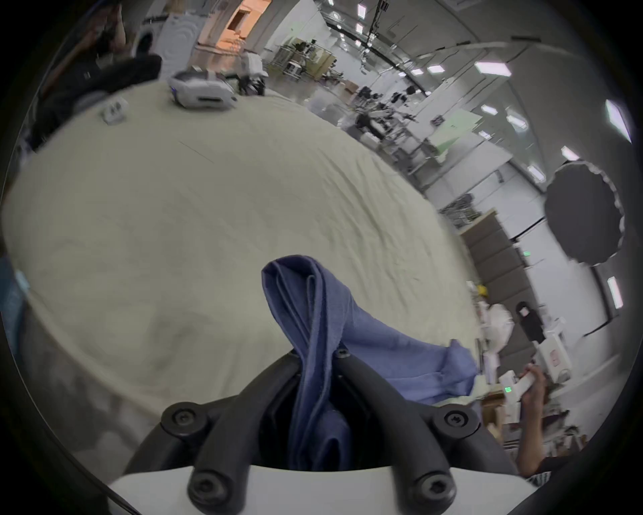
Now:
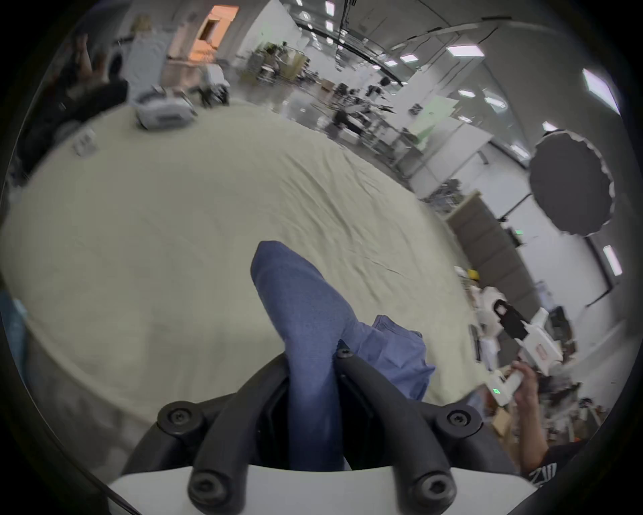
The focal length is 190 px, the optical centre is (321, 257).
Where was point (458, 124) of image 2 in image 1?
[479, 140]
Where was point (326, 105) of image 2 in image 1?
[348, 107]
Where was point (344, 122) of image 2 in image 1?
[367, 126]
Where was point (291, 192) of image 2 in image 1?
[331, 192]
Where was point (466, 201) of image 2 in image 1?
[482, 218]
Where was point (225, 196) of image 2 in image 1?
[270, 188]
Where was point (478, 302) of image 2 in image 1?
[484, 318]
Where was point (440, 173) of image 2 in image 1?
[457, 187]
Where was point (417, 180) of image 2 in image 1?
[433, 191]
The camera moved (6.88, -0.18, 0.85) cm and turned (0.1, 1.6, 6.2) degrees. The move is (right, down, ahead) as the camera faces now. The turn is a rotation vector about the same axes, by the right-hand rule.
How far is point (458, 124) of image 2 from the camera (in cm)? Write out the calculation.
Same point in image 1: (479, 140)
Lens distortion: too large to triangulate
Estimated depth ≈ 232.2 cm
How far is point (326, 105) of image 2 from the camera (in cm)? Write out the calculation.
Same point in image 1: (348, 107)
Lens distortion: too large to triangulate
Estimated depth ≈ 430.9 cm
